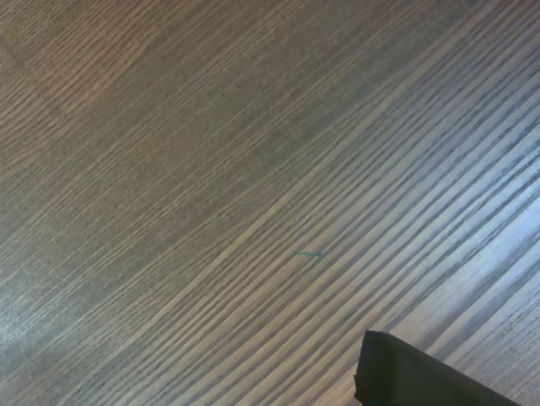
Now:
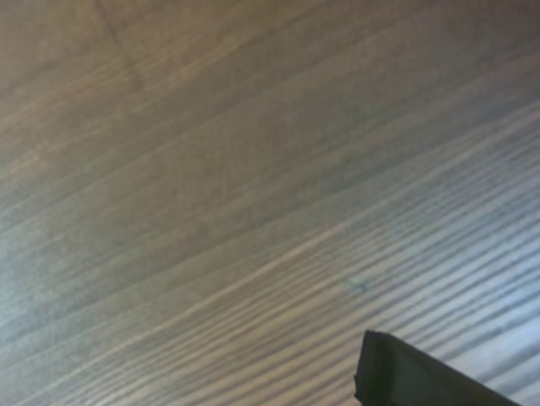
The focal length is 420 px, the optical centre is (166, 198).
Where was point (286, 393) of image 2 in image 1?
[269, 375]
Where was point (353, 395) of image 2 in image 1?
[334, 361]
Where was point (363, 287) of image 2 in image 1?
[319, 254]
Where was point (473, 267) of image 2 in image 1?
[418, 210]
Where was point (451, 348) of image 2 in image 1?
[417, 293]
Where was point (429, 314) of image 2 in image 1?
[388, 266]
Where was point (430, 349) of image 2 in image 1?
[397, 299]
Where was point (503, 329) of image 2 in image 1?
[460, 262]
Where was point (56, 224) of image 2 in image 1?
[7, 262]
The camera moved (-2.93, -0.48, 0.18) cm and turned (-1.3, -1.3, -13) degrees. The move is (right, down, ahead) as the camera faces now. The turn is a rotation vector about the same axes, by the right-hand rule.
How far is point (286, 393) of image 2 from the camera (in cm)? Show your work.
Match in image 1: (269, 375)
Lens distortion: small
Without the rotation = (269, 375) rotated by (1.3, 1.3, 13) degrees = (237, 384)
Disparity in x = 237 - 286 = -49 px
Pixels from centre = 237 - 166 = 71 px
Depth = (focal length · move right - pixels from centre · move ahead) / disparity = (420 · (-2.93) - 71 · 0.18) / (-49) = (-1230.6 - 12.78) / (-49) = -1243.38 / (-49) = 25.4 cm
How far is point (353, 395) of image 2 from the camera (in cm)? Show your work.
Match in image 1: (334, 361)
Lens distortion: small
Without the rotation = (334, 361) rotated by (1.3, 1.3, 13) degrees = (303, 386)
Disparity in x = 303 - 353 = -50 px
Pixels from centre = 303 - 166 = 137 px
Depth = (focal length · move right - pixels from centre · move ahead) / disparity = (420 · (-2.93) - 137 · 0.18) / (-50) = (-1230.6 - 24.66) / (-50) = -1255.26 / (-50) = 25.1 cm
